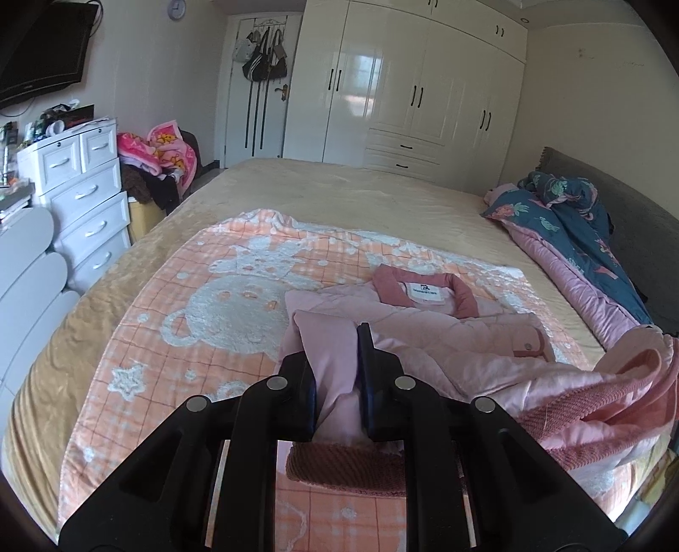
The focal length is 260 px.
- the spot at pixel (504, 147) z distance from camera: 7.3 ft.
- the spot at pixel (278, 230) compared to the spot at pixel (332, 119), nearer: The spot at pixel (278, 230).
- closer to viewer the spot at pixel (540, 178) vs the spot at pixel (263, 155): The spot at pixel (540, 178).
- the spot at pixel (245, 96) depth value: 7.9 ft.
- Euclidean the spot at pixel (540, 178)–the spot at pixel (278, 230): 4.6 ft.
